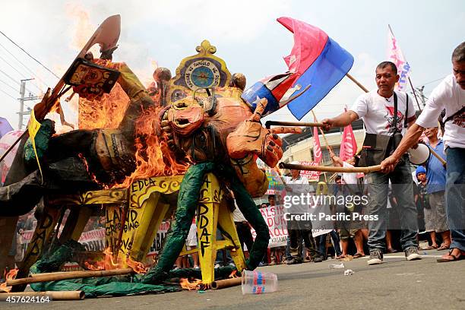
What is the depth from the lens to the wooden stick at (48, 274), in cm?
381.8
